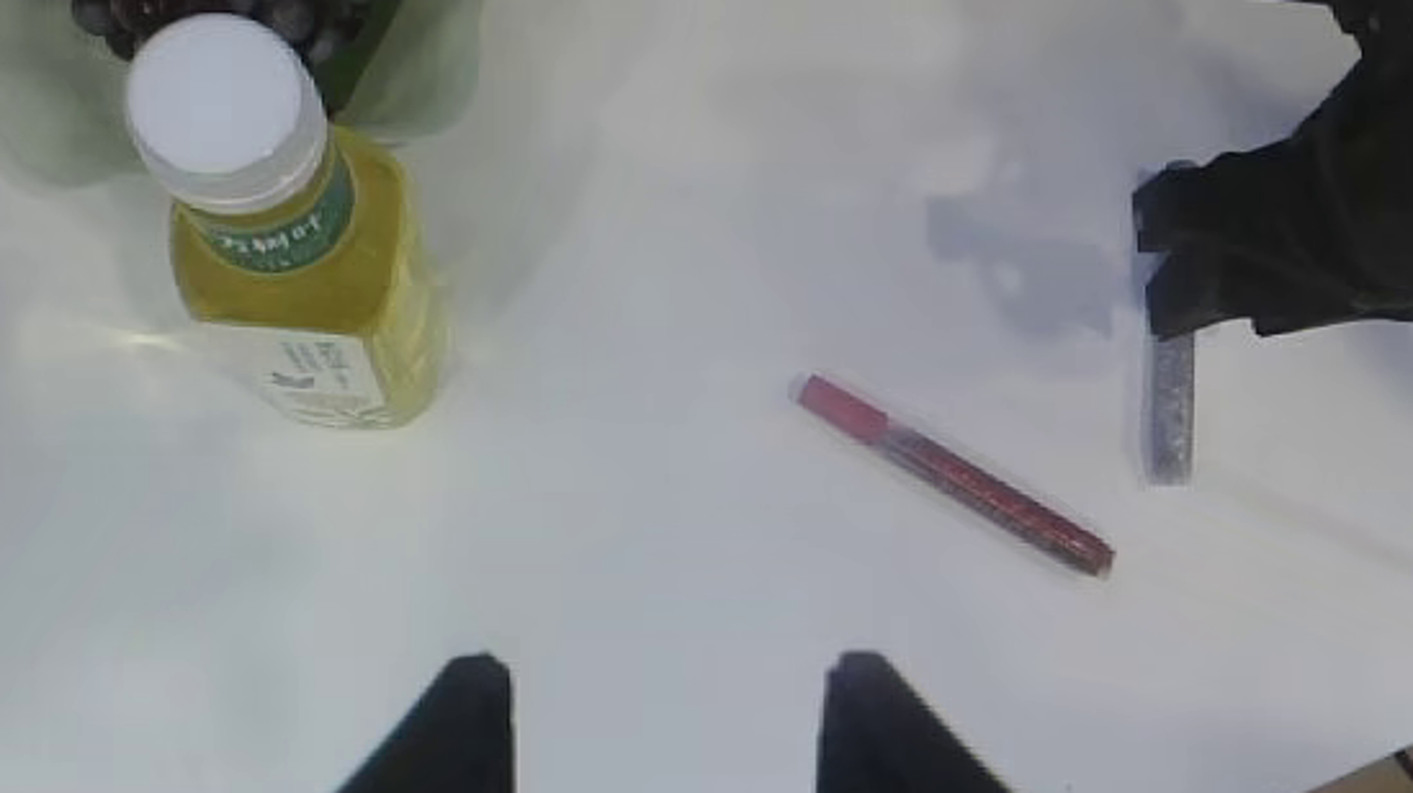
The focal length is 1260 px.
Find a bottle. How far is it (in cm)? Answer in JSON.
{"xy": [297, 258], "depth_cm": 32.2}
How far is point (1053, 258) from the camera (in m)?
0.504
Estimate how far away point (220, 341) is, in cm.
36.7
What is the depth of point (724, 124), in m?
0.508
